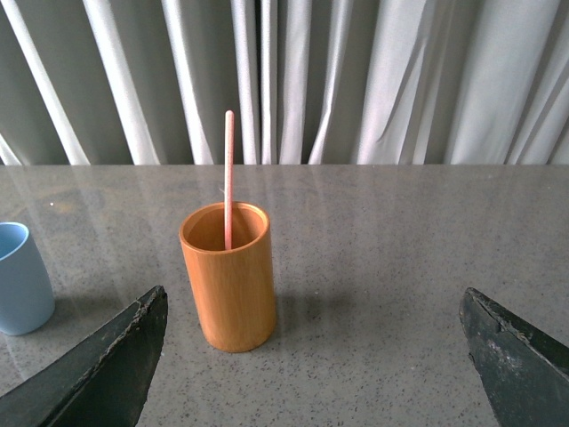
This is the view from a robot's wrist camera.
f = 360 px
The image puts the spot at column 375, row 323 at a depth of 0.38 meters.
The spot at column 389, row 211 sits 0.57 meters from the camera.
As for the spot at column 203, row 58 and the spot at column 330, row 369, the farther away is the spot at column 203, row 58.
